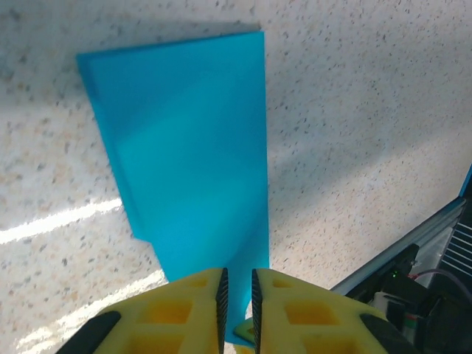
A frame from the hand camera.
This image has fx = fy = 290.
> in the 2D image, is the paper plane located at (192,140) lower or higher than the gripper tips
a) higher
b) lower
a)
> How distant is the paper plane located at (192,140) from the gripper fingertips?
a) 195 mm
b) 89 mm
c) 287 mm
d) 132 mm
b)
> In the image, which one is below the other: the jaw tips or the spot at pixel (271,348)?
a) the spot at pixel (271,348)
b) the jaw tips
a)
